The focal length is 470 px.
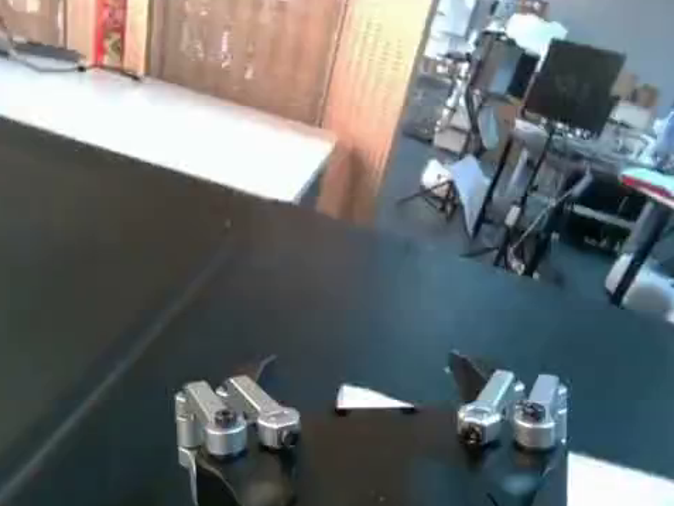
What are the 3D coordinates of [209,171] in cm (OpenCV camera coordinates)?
(-18.1, -11.6, 67.0)

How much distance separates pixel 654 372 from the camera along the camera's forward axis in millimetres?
471

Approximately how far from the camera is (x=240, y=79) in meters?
1.32

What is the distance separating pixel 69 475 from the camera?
0.23m

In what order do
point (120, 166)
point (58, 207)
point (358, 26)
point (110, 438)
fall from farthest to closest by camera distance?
point (358, 26), point (120, 166), point (58, 207), point (110, 438)

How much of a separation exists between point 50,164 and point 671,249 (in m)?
3.55

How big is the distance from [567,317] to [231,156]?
54.4 centimetres

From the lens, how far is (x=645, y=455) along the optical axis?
0.35 meters

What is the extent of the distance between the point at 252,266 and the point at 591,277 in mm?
3350

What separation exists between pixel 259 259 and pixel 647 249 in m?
2.40

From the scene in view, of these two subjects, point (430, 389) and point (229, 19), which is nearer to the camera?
point (430, 389)

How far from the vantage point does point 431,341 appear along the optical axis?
0.42 meters

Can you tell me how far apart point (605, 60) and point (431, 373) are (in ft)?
7.05

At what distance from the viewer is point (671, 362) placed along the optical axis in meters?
0.50

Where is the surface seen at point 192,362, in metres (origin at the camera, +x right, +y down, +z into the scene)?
(-0.098, 0.075, 0.319)

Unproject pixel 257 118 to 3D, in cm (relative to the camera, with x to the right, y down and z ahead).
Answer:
(-18.5, -31.6, 109.6)

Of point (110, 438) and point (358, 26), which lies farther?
point (358, 26)

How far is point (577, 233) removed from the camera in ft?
13.25

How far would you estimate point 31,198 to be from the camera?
1.512ft

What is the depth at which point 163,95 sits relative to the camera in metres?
1.04

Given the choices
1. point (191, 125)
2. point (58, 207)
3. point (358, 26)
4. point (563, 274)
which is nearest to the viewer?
point (58, 207)

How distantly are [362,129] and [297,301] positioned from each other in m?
0.77

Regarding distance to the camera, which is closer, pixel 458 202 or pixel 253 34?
pixel 253 34
